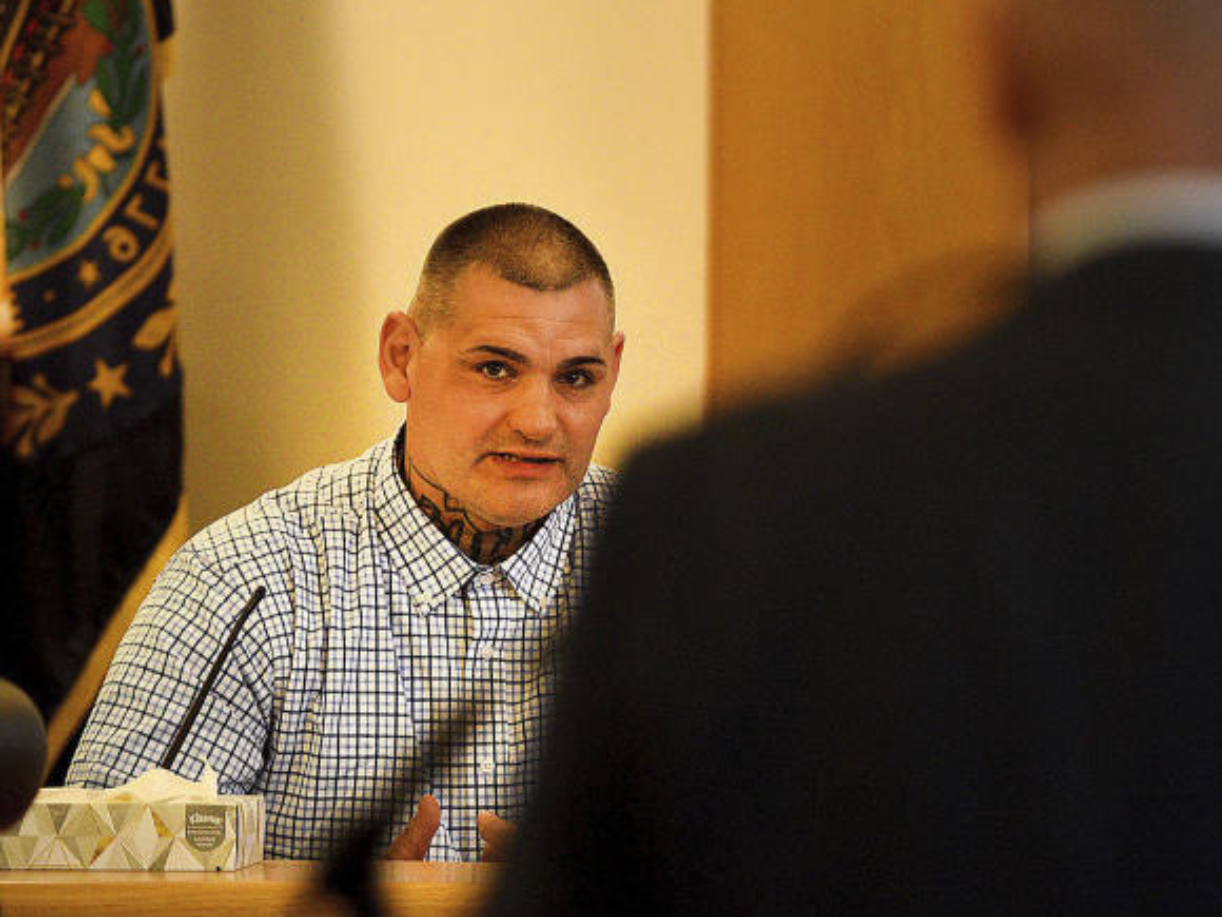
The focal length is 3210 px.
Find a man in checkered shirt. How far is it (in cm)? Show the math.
Position in the image: (399, 572)
Edges: (266, 850), (595, 249)
Apparent span = √((595 − 266)² + (850 − 249)²) = 685 px
Actual span ≈ 69.9 cm
Distance from the camera = focal length × actual span ÷ apparent span = 3210 × 69.9 ÷ 685 = 327.6 cm
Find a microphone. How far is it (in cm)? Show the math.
Position in the image: (211, 675)
Edges: (163, 768), (260, 589)
Apparent span = √((260 − 163)² + (768 − 589)²) = 204 px
Actual span ≈ 17.9 cm
Distance from the camera = focal length × actual span ÷ apparent span = 3210 × 17.9 ÷ 204 = 281.7 cm
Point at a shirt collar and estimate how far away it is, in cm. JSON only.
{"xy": [1187, 220], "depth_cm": 148.6}
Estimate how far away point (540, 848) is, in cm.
145.7
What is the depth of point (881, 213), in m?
2.496
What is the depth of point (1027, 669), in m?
1.436
